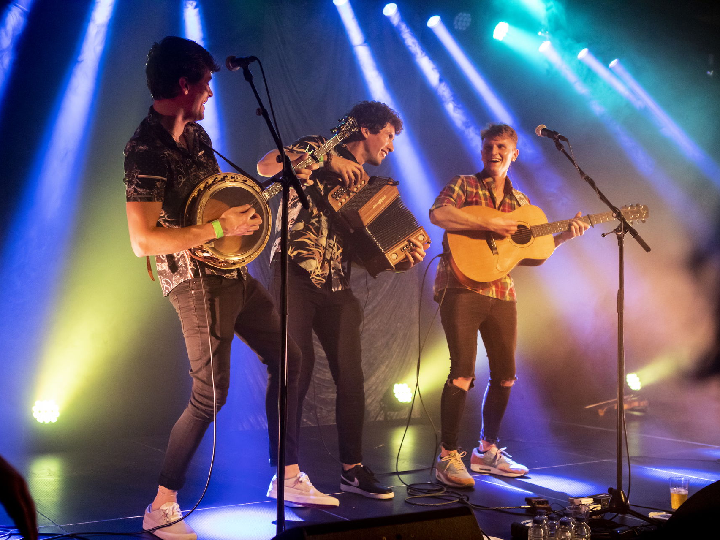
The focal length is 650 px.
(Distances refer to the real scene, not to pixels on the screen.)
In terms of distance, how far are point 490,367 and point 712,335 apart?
4.09 metres

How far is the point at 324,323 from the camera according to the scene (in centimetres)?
366

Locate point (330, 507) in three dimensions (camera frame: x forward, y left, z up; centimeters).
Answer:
(334, 15, -122)

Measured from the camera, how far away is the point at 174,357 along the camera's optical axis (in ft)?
19.1

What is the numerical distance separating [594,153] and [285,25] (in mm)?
3835

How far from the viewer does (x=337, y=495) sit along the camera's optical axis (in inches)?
142

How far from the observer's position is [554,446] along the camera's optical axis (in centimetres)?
550

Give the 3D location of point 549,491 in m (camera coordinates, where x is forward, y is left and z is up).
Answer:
(3.83, -1.10, -1.29)

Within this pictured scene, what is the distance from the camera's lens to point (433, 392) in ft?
24.1

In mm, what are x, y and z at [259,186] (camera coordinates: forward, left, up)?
(3007, 465, 385)

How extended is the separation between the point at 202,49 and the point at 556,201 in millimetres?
5463

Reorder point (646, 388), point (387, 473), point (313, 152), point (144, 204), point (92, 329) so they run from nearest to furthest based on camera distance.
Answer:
point (144, 204) → point (313, 152) → point (387, 473) → point (92, 329) → point (646, 388)

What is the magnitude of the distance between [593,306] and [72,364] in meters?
5.49

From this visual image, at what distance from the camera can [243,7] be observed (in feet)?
20.2

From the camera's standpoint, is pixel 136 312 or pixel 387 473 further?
pixel 136 312

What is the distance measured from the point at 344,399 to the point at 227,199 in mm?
1362

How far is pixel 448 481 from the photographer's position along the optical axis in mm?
3874

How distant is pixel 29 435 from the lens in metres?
5.13

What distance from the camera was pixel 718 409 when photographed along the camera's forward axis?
678 centimetres

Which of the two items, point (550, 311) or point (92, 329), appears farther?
point (550, 311)

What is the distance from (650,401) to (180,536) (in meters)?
6.05

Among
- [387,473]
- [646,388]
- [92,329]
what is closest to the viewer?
[387,473]

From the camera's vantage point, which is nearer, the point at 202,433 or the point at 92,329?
the point at 202,433
